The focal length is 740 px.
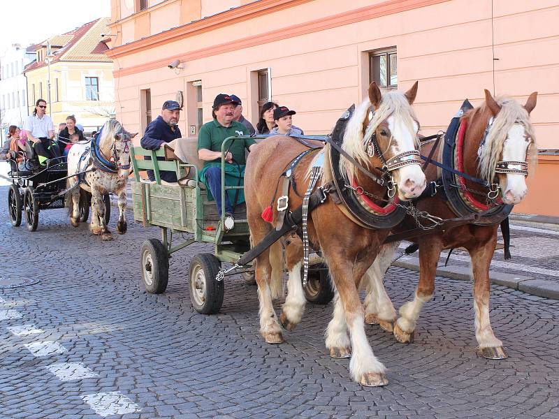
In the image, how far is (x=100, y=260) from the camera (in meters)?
9.53

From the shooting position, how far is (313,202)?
4.91 meters

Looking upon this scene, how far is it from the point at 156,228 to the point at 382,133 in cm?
868

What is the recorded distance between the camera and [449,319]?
6.18 m

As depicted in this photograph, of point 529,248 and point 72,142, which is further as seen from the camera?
point 72,142

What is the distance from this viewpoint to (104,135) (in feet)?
38.1

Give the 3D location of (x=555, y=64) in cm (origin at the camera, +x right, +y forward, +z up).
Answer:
(408, 1093, 214)

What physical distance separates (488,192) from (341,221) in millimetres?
988

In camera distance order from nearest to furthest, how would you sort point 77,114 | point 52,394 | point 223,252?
1. point 52,394
2. point 223,252
3. point 77,114

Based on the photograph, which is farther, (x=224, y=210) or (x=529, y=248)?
(x=529, y=248)

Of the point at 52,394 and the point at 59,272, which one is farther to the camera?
the point at 59,272

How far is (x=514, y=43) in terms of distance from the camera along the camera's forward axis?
11.4 m

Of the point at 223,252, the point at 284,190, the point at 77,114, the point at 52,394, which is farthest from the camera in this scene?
the point at 77,114

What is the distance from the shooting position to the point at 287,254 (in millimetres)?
6016

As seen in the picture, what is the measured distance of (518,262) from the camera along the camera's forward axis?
815 centimetres

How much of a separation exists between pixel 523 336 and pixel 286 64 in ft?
37.4

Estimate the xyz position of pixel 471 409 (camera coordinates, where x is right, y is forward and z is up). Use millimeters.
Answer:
(1066, 4113, -1112)

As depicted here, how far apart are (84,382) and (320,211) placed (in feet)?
6.17

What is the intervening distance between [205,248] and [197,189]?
3.64m

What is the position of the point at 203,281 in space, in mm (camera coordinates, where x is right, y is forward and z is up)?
(-659, 6434, -622)

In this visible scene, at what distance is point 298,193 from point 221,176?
1235 mm

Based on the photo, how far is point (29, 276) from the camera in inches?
334

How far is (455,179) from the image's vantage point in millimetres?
4969
